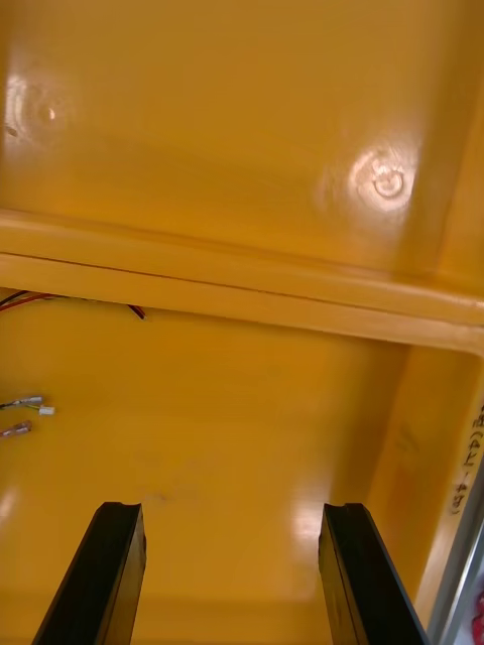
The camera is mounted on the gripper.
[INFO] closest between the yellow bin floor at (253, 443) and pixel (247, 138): Pixel (247, 138)
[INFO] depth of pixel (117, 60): 224 millimetres
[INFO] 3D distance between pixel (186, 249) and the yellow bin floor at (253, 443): 158 millimetres
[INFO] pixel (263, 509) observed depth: 294 millimetres
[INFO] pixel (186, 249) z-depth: 187 millimetres
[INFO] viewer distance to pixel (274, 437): 283 millimetres
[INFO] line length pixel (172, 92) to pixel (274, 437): 232 millimetres
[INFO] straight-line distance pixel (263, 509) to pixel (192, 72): 295 millimetres
